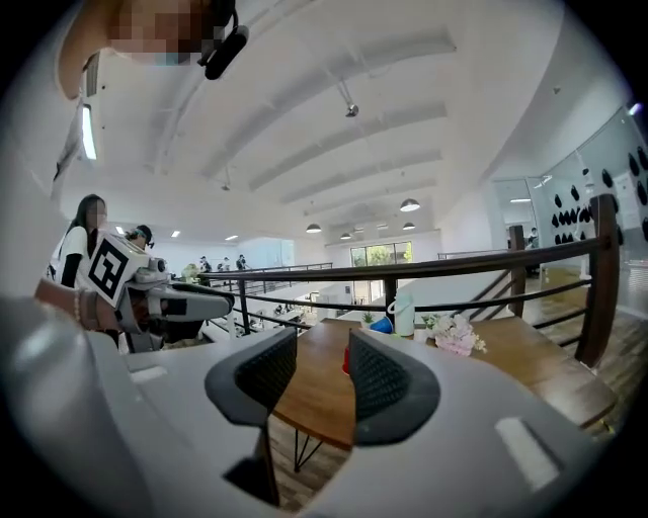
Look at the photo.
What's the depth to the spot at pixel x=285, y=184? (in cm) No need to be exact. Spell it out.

four hundred thirty-five centimetres

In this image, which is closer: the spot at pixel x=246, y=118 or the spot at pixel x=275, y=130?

the spot at pixel x=246, y=118

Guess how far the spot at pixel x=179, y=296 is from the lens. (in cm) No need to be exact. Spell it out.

thirteen centimetres

